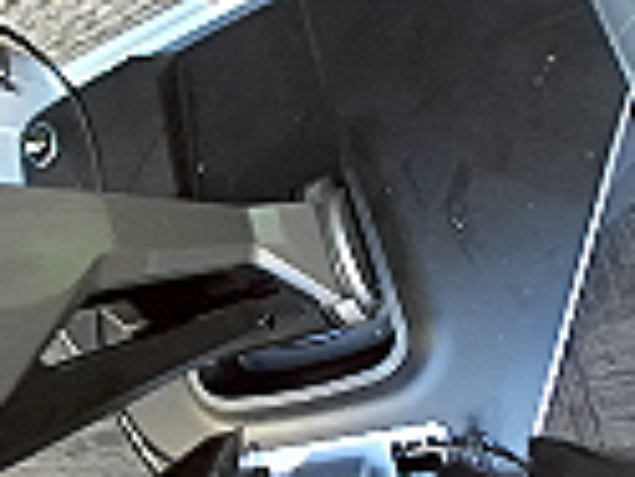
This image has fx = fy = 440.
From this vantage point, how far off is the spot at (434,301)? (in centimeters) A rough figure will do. 38 cm, roughly.
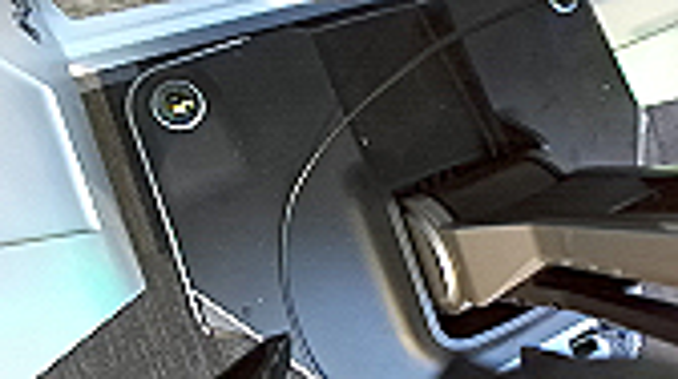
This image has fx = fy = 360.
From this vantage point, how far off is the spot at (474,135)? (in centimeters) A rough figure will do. 49 cm, roughly.
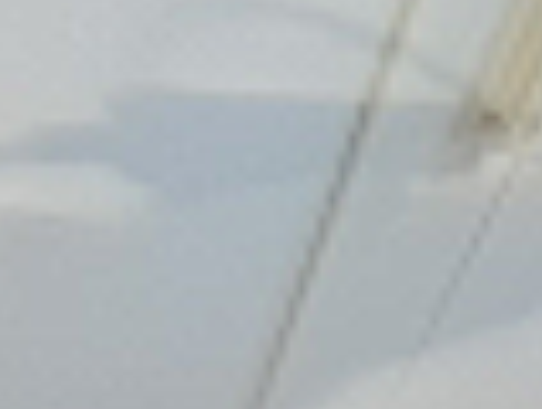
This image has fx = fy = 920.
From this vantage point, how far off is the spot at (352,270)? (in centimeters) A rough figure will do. 46 cm, roughly.
